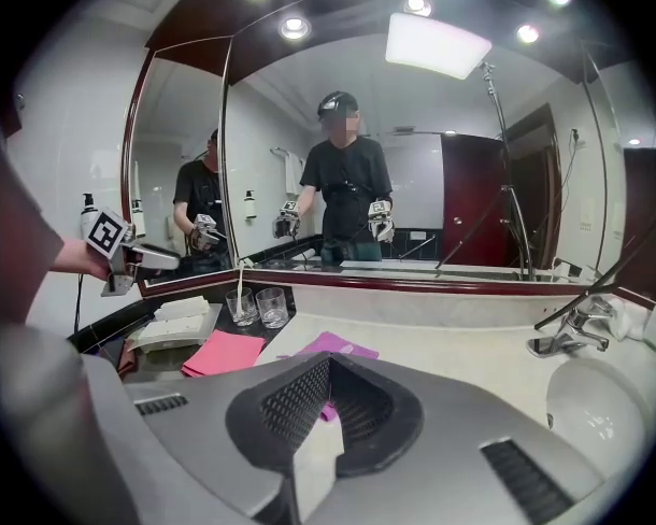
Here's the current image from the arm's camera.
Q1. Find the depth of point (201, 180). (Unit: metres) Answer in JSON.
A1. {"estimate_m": 0.793}

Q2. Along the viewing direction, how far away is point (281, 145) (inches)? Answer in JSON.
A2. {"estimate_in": 46.3}

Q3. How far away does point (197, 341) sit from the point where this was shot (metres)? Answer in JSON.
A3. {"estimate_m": 0.324}

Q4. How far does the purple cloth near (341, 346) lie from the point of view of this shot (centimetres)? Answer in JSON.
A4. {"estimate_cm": 32.1}

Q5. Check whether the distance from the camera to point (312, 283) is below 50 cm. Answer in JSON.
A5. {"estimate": true}

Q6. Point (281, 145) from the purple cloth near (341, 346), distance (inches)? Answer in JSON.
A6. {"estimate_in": 59.2}

